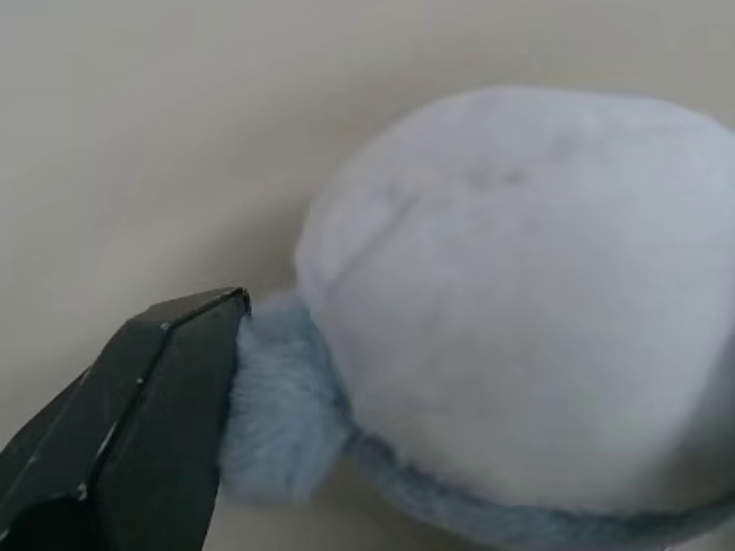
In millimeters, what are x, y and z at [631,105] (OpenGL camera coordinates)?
(34, 22, -88)

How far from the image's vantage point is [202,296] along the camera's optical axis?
93 millimetres

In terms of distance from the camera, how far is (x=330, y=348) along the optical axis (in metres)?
0.088

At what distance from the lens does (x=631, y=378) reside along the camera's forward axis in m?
0.076

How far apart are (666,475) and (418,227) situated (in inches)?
1.60

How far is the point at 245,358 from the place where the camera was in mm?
92

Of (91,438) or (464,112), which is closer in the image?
(91,438)

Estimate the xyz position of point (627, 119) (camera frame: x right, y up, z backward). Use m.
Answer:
(0.033, 0.020, -0.085)

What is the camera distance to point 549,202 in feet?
0.259

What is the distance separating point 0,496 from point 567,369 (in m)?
0.055

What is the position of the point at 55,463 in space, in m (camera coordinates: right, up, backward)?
(-0.027, -0.016, -0.063)

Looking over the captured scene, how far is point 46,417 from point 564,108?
0.067 meters

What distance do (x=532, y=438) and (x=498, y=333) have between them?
1.2 centimetres

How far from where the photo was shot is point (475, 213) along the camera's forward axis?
0.081m

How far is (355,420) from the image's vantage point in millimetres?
88

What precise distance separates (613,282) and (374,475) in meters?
0.038

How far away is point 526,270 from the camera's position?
0.255 feet

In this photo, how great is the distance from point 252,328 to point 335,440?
1.9 centimetres

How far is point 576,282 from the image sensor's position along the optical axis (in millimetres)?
76

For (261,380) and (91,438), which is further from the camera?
(261,380)
